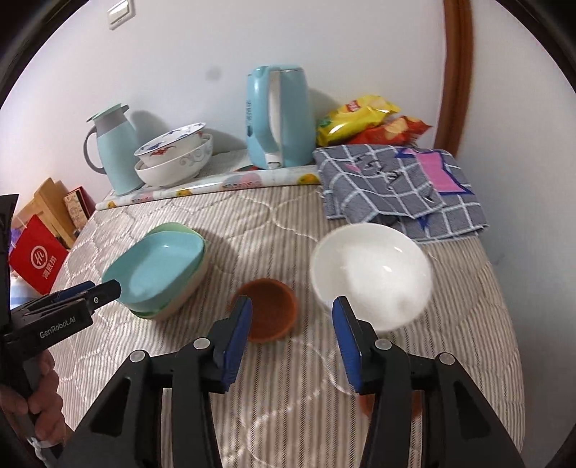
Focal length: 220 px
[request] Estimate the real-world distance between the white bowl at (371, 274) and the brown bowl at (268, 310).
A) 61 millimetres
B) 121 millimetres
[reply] B
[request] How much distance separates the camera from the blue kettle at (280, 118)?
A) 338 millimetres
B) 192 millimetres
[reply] A
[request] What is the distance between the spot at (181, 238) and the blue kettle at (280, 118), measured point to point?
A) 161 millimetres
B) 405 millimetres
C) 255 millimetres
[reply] C
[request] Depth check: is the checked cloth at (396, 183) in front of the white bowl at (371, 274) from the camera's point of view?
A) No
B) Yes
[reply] A
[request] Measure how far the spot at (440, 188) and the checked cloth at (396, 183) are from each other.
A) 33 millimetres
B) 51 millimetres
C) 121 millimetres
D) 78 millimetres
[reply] D
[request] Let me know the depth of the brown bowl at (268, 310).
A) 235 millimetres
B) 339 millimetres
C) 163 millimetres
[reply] A
